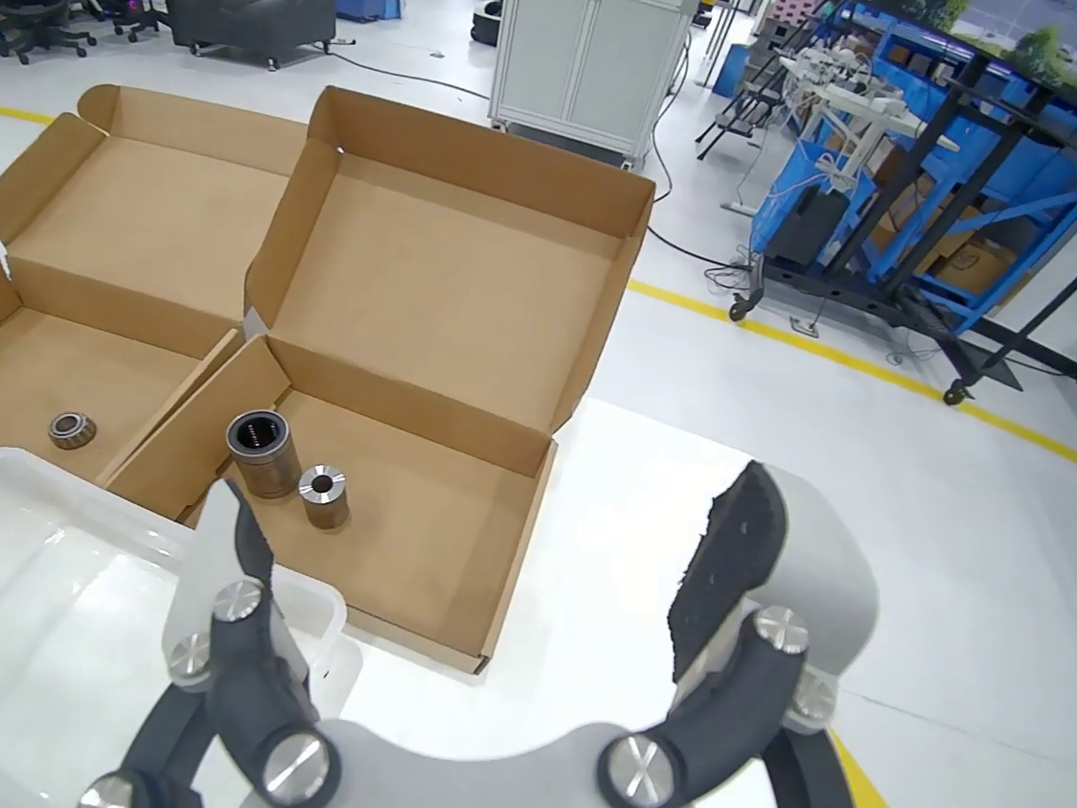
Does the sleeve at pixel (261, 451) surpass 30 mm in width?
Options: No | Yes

Yes

